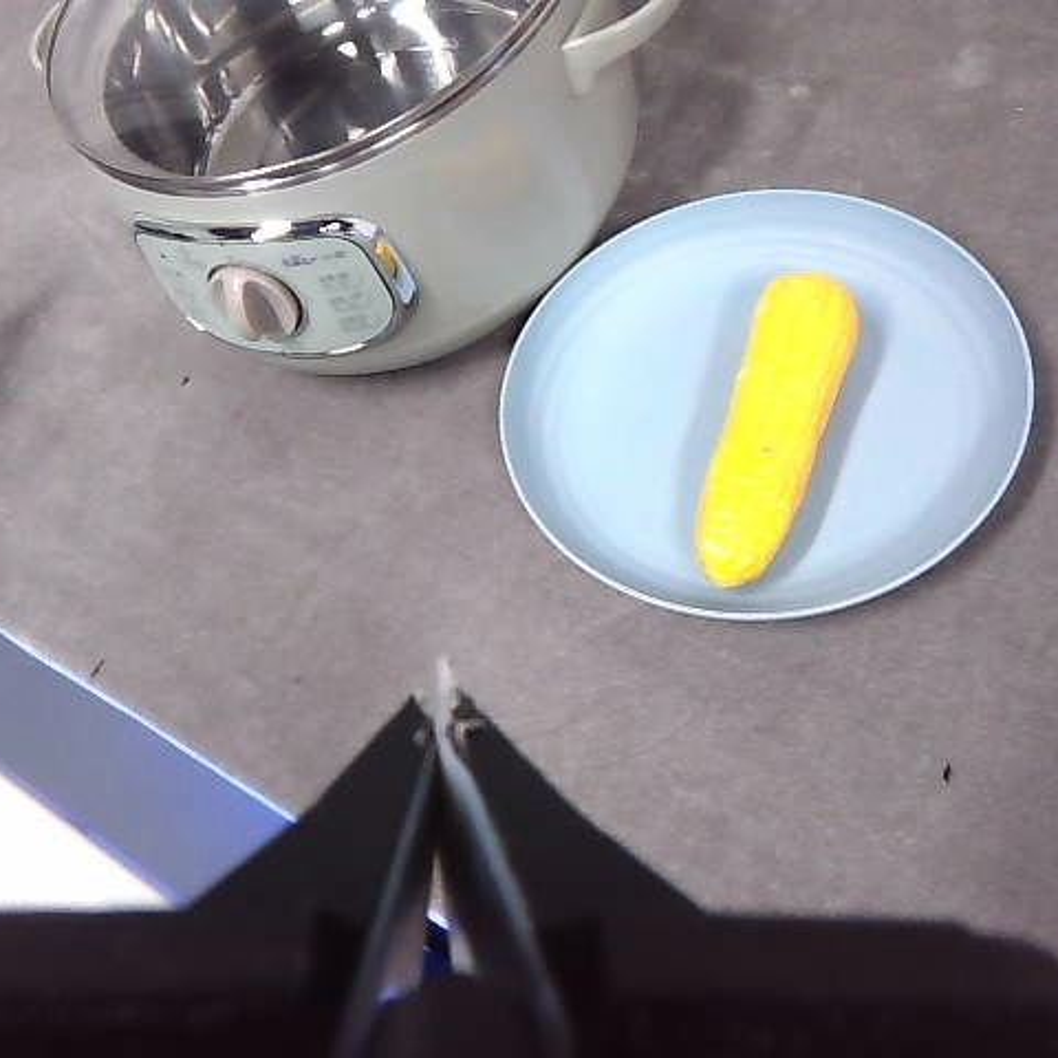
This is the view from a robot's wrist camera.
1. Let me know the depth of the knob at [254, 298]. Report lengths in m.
Approximately 0.401 meters.
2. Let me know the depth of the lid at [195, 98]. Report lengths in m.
Approximately 0.486 meters.
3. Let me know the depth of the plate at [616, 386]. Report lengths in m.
Approximately 0.436 meters.
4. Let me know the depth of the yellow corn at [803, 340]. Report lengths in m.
Approximately 0.378 meters.
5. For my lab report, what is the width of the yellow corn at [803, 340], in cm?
Around 3.3 centimeters across.
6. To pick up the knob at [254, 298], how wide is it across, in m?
Just about 0.039 meters.
